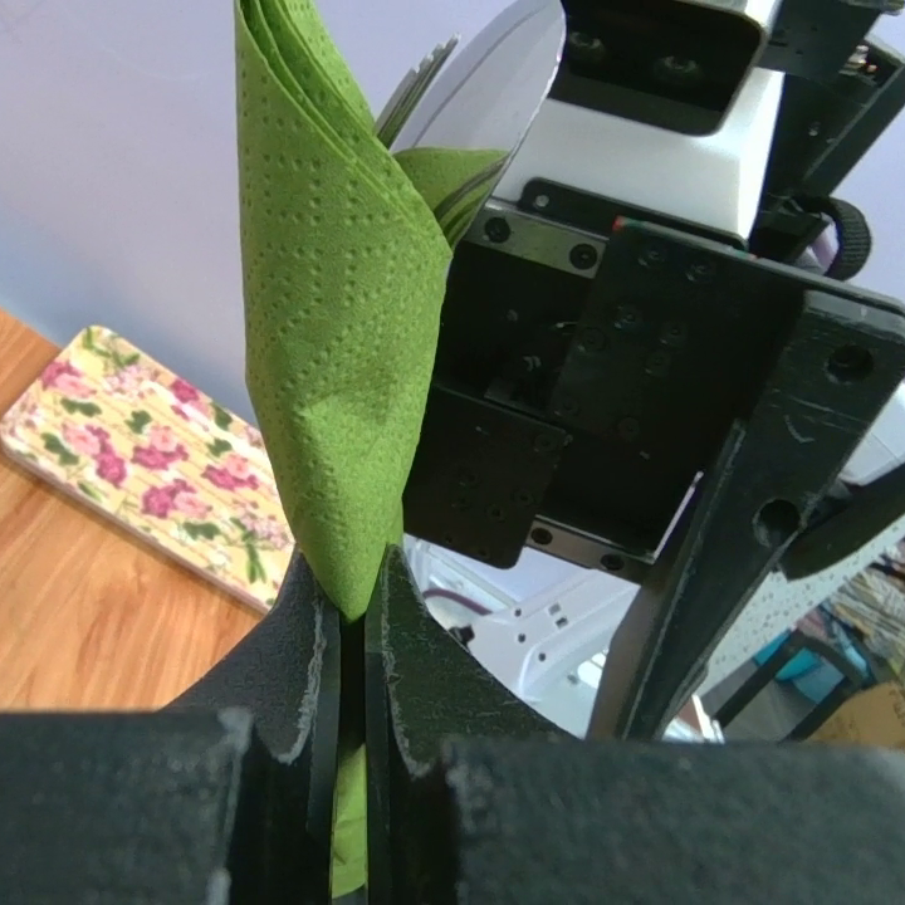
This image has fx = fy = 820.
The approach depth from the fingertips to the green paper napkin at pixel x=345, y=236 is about 0.006 m.
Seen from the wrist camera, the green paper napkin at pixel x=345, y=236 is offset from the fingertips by 0.001 m to the left.
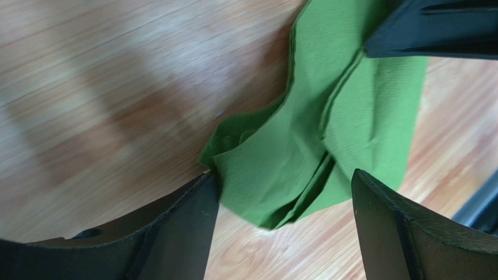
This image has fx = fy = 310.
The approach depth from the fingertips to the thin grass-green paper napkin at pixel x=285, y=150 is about 0.015 m.
